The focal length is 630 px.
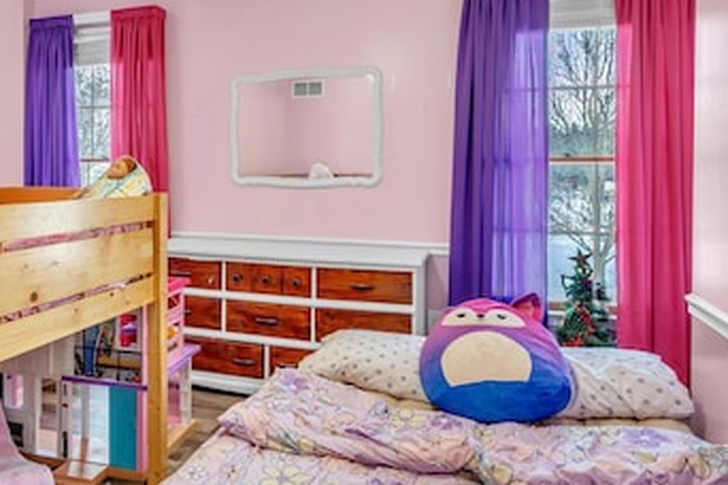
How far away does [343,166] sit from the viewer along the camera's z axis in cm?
374

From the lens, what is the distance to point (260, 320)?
134 inches

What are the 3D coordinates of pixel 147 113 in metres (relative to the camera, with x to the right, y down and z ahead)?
(-1.40, -0.83, 3.83)

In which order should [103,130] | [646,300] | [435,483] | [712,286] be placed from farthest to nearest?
[103,130] > [646,300] > [712,286] > [435,483]

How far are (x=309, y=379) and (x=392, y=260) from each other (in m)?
1.16

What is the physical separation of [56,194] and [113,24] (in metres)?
1.75

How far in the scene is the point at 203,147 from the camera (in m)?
3.90

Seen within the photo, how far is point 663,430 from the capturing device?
2.09 m

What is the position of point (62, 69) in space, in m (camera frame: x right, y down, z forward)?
(-2.06, -1.18, 3.94)

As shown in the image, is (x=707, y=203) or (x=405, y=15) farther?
(x=405, y=15)

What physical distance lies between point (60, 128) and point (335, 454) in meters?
3.21

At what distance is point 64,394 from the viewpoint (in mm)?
2555

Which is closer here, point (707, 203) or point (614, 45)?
point (707, 203)

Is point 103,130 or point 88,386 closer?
point 88,386

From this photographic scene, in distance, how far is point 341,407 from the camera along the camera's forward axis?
2144 mm

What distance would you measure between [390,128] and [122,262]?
1952 mm

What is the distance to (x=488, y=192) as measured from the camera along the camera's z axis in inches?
136

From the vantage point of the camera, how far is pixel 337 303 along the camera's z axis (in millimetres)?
3309

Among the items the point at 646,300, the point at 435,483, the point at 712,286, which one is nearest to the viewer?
the point at 435,483

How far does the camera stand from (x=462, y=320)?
2342 mm

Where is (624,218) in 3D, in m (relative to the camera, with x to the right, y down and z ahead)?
(1.24, -0.14, 3.33)

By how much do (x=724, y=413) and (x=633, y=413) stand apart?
242 mm

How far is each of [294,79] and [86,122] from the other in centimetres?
156
